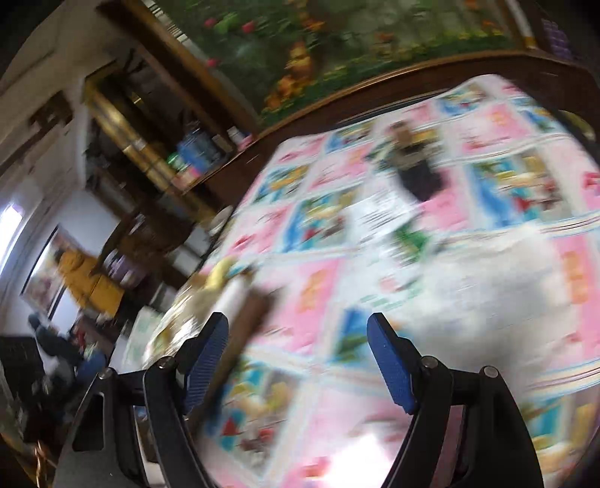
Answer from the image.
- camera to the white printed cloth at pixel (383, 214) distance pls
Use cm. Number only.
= 25
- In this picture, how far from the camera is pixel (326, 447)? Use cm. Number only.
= 14
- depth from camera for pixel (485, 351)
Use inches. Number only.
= 5
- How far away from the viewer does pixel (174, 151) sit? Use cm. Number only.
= 176
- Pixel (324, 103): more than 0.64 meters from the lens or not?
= Yes
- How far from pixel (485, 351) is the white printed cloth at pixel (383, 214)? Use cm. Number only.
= 18
